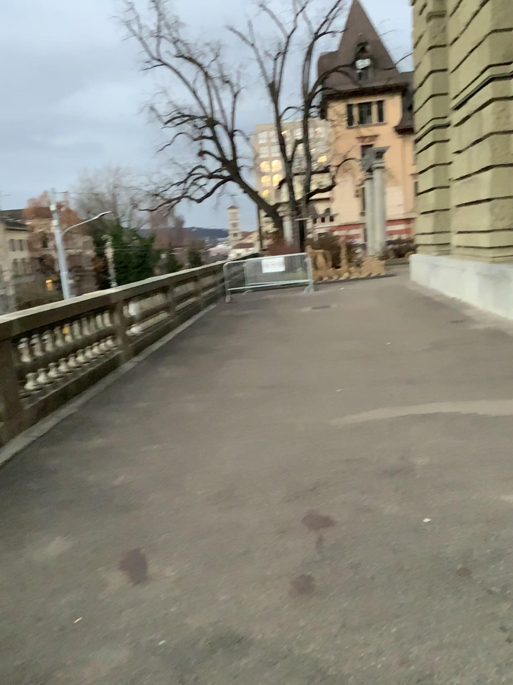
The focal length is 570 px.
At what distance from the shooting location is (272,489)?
3477 mm

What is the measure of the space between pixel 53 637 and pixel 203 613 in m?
0.64

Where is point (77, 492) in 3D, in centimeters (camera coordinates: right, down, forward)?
(-121, 107, 384)

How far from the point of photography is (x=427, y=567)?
2.48 metres

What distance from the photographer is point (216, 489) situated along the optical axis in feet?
11.8

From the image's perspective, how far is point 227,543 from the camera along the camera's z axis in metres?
2.90

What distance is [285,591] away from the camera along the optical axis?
8.01 ft

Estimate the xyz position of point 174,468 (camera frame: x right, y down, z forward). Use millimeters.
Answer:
(-585, 953, 4047)

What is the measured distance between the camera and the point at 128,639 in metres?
2.28

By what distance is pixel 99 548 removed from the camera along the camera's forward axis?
119 inches

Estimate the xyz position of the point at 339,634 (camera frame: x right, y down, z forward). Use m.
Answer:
(0.32, 1.13, 2.13)

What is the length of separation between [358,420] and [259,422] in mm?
829

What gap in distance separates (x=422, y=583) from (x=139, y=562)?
1.37m

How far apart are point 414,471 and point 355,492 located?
1.46 ft

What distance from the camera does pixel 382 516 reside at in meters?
2.97

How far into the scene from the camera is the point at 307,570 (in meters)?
2.58
